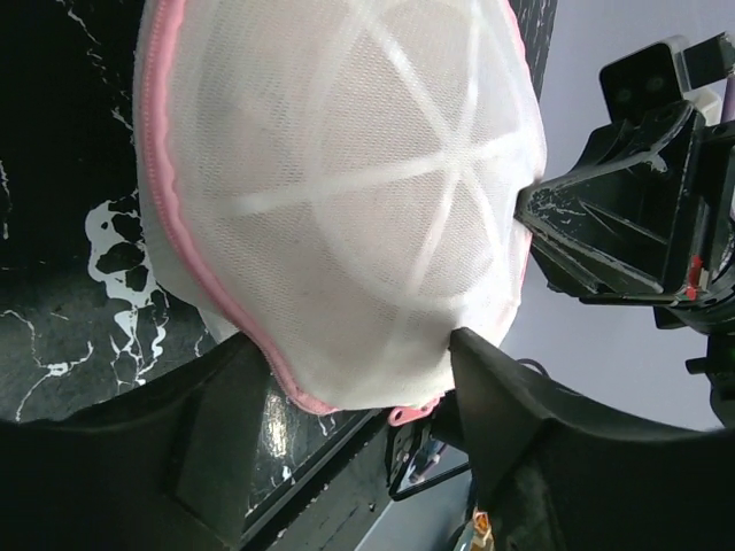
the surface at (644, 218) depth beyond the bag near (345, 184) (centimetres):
9.9
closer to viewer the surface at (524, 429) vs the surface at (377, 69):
surface at (524, 429)
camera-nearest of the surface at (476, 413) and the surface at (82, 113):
surface at (476, 413)
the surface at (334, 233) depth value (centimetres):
11.8
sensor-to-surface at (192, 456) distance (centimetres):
7.8
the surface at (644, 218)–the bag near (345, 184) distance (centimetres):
17.2
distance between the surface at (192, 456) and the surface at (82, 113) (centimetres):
12.0
